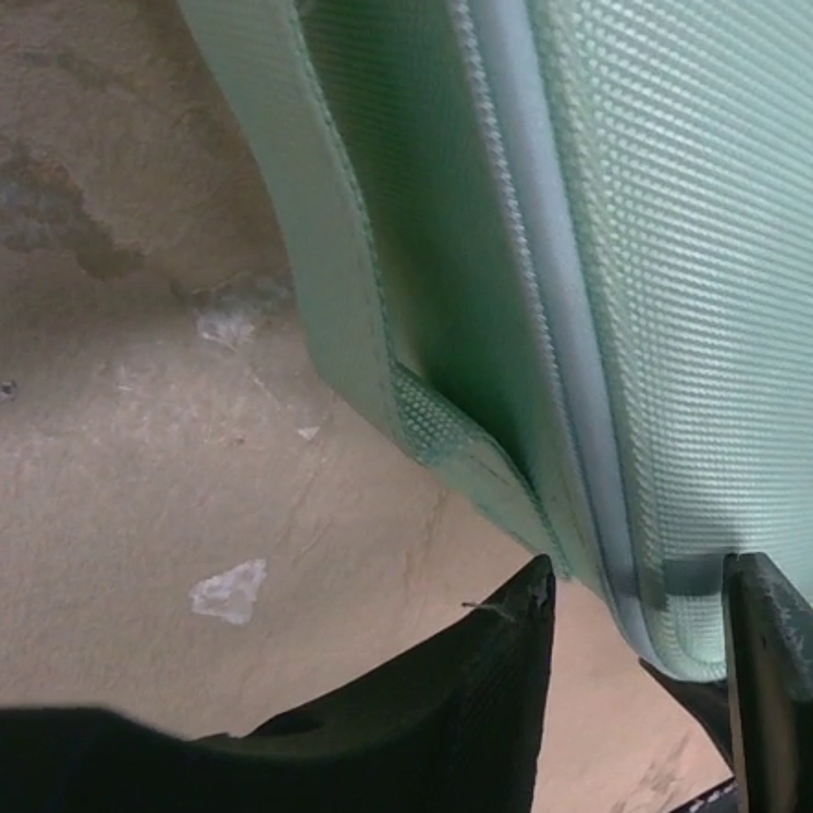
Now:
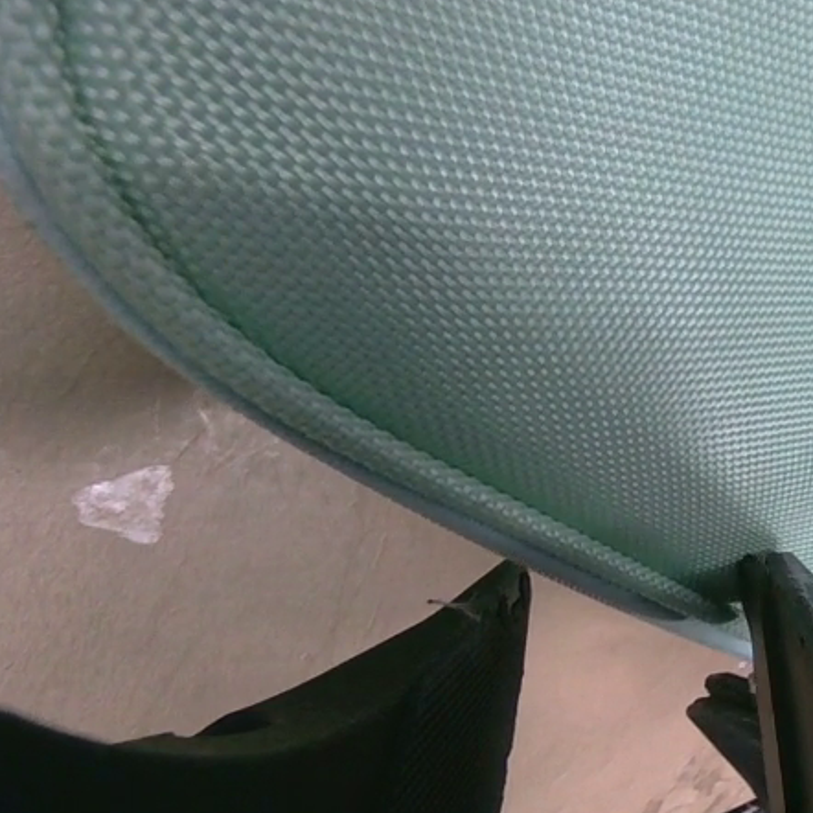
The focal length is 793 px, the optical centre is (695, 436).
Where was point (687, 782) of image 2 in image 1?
[646, 784]
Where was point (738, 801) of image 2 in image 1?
[687, 797]
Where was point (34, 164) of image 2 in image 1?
moved
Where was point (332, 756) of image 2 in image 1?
on the gripper
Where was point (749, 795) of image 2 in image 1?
[697, 791]
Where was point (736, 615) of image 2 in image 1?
moved
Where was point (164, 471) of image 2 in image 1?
[261, 560]
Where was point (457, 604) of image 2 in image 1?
on the gripper
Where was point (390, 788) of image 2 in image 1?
on the gripper
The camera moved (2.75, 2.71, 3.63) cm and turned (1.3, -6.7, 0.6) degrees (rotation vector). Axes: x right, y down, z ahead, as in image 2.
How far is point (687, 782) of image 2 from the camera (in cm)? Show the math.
Same point in image 1: (646, 784)
Lens distortion: small
Corrected for the turn = (646, 784) rotated by (-1.3, 6.7, -0.6) degrees = (743, 806)
Disparity in x = 743 − 687 = 56 px
Pixels from centre = 743 − 695 = 48 px
Depth = (focal length × move right − pixels from centre × move ahead) / disparity = (793 × 2.75 − 48 × 3.63) / 56 = (2180.75 − 174.24) / 56 = 2006.51 / 56 = 35.8 cm
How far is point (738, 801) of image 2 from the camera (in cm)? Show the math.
Same point in image 1: (687, 797)
Lens distortion: small
Corrected for the turn = (687, 797) rotated by (-1.3, 6.7, -0.6) degrees = (784, 821)
Disparity in x = 784 − 738 = 46 px
Pixels from centre = 784 − 695 = 89 px
Depth = (focal length × move right − pixels from centre × move ahead) / disparity = (793 × 2.75 − 89 × 3.63) / 46 = (2180.75 − 323.07) / 46 = 1857.68 / 46 = 40.4 cm
